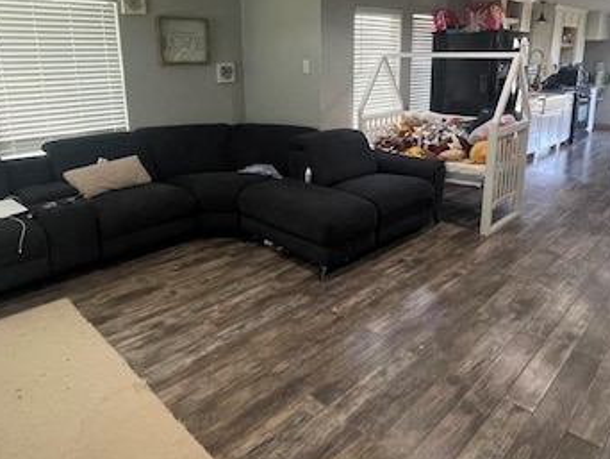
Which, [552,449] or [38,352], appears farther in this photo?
[38,352]

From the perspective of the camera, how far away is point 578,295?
9.42 ft

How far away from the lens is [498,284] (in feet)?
9.94

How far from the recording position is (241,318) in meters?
2.78

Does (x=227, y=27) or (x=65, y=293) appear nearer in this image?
(x=65, y=293)

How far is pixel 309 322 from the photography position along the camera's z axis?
2706 millimetres

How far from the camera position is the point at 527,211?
4315 mm

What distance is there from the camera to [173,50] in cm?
435

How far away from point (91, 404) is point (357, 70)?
12.7 ft

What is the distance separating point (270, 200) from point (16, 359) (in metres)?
1.75

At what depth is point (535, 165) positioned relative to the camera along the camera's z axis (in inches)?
234

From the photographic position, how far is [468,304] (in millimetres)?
2826

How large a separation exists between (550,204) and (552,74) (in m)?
3.92

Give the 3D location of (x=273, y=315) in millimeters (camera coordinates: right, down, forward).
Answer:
(-174, 478, 2794)

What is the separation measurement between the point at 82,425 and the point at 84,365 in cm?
41

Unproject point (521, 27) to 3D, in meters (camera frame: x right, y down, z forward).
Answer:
(3.36, -3.13, 6.28)

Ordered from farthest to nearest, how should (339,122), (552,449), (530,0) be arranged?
(530,0), (339,122), (552,449)

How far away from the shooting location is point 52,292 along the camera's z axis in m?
3.15

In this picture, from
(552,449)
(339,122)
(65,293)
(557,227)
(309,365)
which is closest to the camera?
(552,449)

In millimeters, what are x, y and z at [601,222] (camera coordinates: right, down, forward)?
(2764, -92, 4009)

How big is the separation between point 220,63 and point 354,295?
10.3 ft

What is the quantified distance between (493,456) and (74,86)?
13.4ft

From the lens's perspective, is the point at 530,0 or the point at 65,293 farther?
the point at 530,0
